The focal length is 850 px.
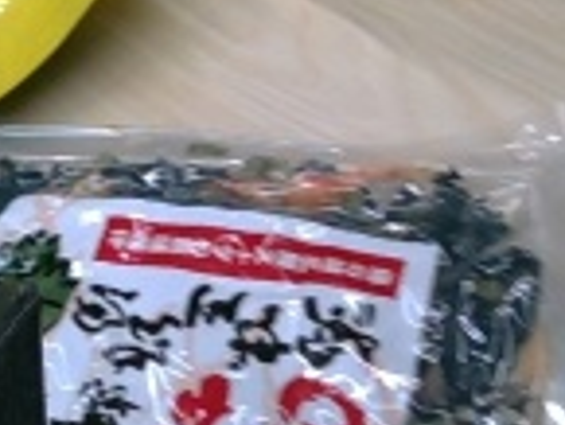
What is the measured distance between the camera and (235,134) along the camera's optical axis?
0.240 m

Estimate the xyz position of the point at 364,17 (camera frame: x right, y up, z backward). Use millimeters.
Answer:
(25, 61, -273)

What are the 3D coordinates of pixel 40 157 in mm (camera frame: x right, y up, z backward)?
(-70, 16, -243)

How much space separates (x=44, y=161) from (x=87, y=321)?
0.060 meters

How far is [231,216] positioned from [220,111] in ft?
0.181

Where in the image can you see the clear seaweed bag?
(270,391)

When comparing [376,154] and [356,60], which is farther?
[356,60]

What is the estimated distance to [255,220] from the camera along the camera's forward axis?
214 millimetres

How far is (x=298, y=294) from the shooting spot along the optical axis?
0.198 meters

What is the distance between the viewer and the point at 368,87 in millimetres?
255

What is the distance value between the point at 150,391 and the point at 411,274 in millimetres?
67

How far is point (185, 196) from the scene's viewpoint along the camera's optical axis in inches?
8.78

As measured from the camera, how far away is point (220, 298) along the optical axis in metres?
0.202

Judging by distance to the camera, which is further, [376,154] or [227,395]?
[376,154]

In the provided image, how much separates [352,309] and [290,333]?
15mm

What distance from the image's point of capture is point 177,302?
204 mm

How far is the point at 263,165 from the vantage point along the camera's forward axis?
22.8 centimetres

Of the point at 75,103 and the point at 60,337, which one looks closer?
the point at 60,337
